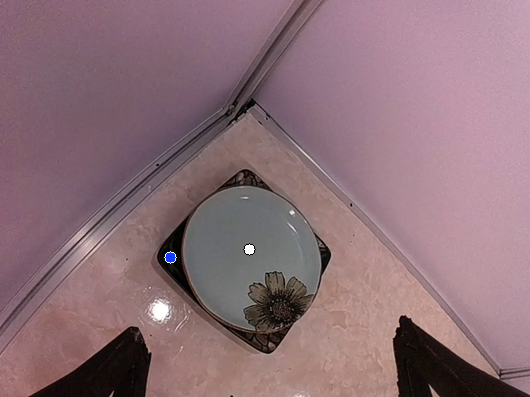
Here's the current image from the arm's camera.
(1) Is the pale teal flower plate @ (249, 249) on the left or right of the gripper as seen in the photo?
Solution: left
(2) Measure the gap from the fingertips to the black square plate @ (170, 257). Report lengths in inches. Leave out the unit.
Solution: 10.1
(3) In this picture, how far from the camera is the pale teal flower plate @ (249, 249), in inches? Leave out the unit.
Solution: 15.0
